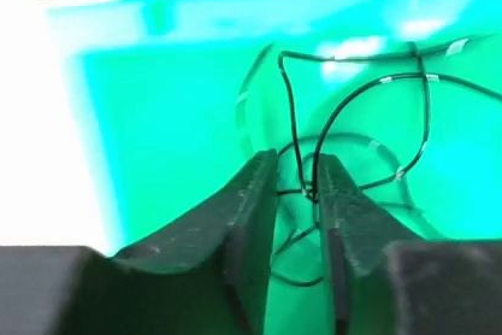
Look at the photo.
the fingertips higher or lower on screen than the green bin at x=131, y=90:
lower
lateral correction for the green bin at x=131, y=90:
left
